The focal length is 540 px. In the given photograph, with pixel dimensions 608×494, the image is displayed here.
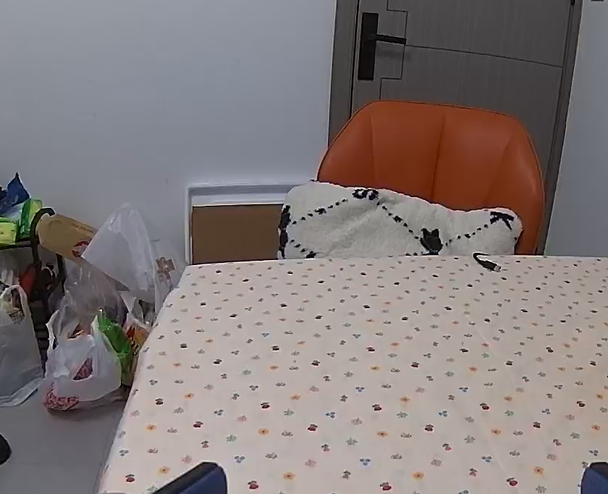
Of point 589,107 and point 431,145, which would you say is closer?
point 431,145

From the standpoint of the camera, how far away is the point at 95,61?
5.596 ft

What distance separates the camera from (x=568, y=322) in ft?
1.762

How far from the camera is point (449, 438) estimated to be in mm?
373

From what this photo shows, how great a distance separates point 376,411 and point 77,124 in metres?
1.717

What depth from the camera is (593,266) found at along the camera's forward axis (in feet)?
2.283

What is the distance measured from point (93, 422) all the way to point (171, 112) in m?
1.033

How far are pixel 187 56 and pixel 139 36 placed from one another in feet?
0.628

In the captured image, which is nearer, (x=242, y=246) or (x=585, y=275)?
(x=585, y=275)

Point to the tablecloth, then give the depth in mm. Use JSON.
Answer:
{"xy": [383, 377], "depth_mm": 451}

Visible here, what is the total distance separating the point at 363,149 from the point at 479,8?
0.973 m

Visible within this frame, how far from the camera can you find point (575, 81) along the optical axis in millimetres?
1769

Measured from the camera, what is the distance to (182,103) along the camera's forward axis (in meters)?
1.782

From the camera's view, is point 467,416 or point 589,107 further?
point 589,107

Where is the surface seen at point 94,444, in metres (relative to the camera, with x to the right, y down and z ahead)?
(-0.641, 0.545, 1.435)

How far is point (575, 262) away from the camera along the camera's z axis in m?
0.704

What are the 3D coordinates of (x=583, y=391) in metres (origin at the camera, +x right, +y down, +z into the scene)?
(0.246, 0.124, 0.419)

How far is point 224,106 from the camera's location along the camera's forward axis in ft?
5.903
